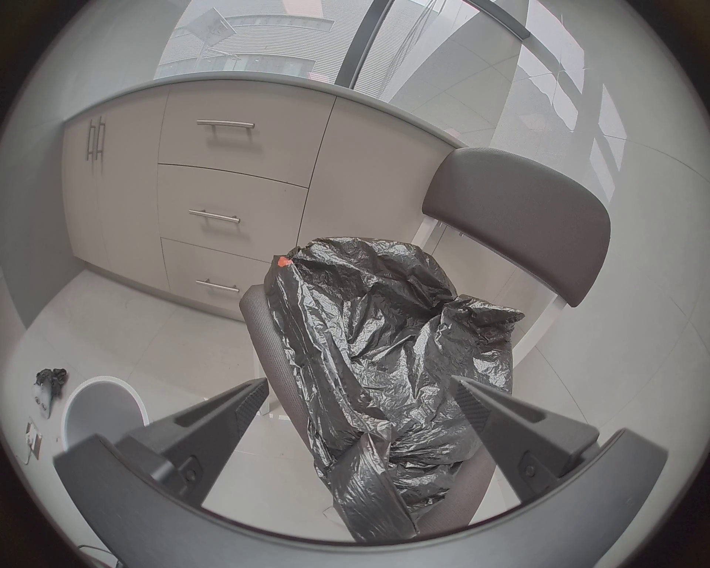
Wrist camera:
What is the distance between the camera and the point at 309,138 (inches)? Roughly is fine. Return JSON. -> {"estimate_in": 14}
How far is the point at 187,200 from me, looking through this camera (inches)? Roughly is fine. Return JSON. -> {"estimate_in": 15}
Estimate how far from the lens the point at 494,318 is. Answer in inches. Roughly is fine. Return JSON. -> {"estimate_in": 10}
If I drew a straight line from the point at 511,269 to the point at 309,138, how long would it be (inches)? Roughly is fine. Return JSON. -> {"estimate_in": 30}
